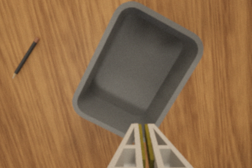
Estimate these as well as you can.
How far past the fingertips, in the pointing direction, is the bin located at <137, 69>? 184 millimeters.
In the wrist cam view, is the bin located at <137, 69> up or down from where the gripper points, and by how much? Up 5 millimeters.
